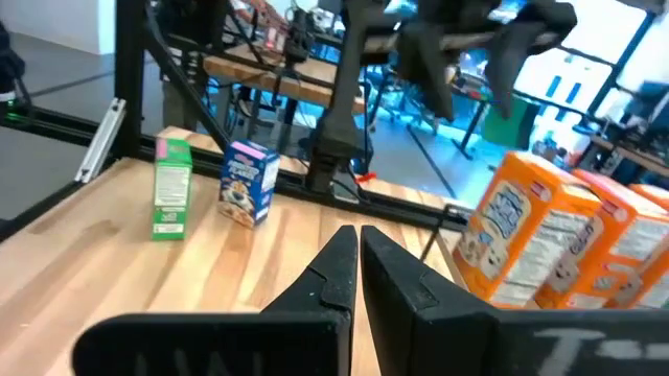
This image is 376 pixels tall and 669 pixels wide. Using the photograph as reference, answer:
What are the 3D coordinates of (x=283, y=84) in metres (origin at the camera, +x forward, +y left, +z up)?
(1.593, 0.230, 0.475)

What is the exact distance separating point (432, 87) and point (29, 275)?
0.456 metres

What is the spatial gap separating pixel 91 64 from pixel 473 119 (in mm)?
4441

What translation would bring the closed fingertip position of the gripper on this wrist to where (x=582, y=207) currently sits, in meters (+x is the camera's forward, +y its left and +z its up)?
(0.140, -0.175, 0.002)

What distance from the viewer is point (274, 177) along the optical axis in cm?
53.3

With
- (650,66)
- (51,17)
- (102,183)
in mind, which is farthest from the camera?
(650,66)

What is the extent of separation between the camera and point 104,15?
3548mm

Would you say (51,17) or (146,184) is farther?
(51,17)

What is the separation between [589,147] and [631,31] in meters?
1.720

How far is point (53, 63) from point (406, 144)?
3713mm

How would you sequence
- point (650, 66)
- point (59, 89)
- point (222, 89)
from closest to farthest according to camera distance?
point (222, 89)
point (59, 89)
point (650, 66)

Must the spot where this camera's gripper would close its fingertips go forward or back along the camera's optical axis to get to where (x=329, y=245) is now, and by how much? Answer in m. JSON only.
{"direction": "back", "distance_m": 0.021}

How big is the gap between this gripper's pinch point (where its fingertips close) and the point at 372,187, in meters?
0.709

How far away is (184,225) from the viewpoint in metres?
0.465

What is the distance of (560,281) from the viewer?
302 millimetres

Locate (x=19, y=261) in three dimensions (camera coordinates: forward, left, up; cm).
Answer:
(37.4, 34.8, -8.5)

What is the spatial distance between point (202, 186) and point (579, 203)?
556 mm

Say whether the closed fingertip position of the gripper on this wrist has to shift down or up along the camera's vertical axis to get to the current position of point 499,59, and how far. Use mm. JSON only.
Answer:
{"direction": "up", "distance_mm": 128}

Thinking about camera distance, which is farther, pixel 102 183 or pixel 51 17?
pixel 51 17

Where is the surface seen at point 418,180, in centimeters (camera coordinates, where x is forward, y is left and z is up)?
(321.6, -81.2, 4.8)

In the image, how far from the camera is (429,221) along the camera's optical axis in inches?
27.89

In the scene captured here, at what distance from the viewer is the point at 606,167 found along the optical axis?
131.10 inches

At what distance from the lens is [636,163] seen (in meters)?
3.117

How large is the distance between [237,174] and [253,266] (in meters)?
0.142

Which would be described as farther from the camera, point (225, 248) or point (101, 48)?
point (101, 48)

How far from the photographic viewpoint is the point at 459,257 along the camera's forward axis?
1.133 ft

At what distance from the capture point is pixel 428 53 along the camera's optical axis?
28.1cm
